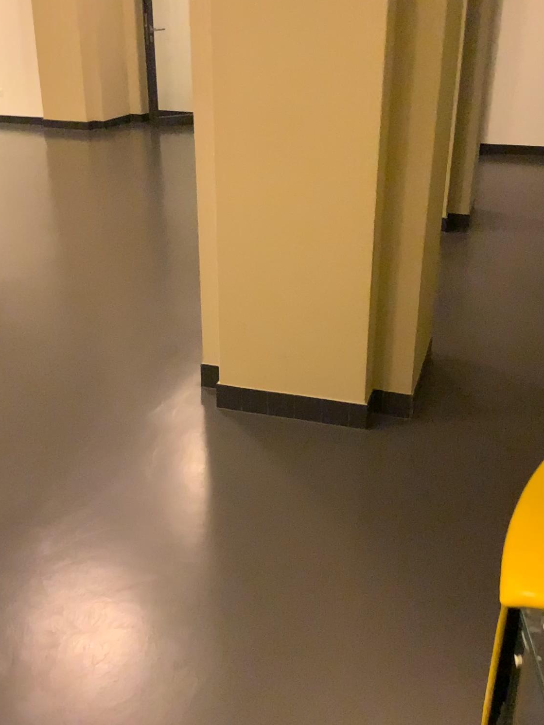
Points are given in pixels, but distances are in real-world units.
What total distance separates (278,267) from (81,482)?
0.93 meters

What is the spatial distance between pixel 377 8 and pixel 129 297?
6.91 feet

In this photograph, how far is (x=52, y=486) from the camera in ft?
7.87

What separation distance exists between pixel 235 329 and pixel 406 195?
0.76 m

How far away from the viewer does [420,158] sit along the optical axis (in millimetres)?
2376

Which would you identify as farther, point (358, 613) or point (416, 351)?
point (416, 351)

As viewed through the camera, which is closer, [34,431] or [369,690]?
[369,690]

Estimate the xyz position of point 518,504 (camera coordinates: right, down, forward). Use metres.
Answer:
(0.47, 0.27, 1.47)

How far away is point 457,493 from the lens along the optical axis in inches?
92.7

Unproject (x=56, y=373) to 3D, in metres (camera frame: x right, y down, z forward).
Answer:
(-0.86, 0.04, 3.09)

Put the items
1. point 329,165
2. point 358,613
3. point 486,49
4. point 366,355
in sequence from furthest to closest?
point 486,49 > point 366,355 > point 329,165 > point 358,613

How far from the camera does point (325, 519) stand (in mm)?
2248

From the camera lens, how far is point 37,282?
401cm

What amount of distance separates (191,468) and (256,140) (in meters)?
1.06

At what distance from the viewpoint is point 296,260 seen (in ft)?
8.29

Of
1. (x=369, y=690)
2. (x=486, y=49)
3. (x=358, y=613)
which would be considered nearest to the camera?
(x=369, y=690)

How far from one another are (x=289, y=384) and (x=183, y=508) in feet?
2.13

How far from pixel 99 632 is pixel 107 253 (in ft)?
9.56

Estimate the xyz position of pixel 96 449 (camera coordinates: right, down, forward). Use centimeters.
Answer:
(-58, 29, 259)

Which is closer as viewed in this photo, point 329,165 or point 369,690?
point 369,690

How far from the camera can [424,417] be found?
2774mm

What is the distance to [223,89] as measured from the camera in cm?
241

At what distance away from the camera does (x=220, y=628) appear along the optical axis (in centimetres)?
186
